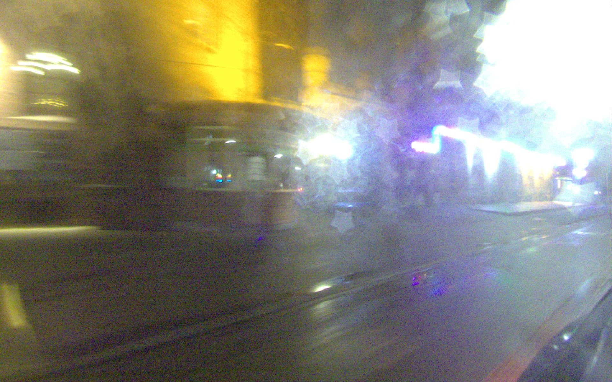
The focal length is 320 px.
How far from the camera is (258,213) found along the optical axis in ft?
28.6

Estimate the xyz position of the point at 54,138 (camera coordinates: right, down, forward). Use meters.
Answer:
(-6.44, -1.23, 8.24)

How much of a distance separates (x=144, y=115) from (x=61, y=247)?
366 centimetres

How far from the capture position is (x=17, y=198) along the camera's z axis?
8156mm

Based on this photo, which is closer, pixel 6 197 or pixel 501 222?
pixel 6 197

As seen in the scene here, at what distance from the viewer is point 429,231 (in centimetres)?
1045

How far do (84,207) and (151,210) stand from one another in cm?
168

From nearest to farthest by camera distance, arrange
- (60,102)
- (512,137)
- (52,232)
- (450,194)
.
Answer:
1. (52,232)
2. (60,102)
3. (450,194)
4. (512,137)

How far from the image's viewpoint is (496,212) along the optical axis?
1765 centimetres

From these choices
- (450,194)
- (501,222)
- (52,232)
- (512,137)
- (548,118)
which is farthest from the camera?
(548,118)

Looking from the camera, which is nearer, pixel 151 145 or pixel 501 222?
pixel 151 145

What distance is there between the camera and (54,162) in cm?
825

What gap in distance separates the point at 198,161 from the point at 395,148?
12027 millimetres

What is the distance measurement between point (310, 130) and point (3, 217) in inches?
330

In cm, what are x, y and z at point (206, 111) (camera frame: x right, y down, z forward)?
(-234, -180, 779)

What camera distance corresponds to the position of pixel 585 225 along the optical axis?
535 inches

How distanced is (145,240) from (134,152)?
2.49m

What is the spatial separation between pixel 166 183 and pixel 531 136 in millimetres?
36626

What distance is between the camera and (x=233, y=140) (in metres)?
8.54

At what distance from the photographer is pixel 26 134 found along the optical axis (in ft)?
26.6

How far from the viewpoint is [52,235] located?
26.0ft

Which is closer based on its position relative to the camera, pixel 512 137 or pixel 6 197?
pixel 6 197

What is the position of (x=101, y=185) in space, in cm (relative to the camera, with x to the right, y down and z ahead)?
(-518, -4, 819)
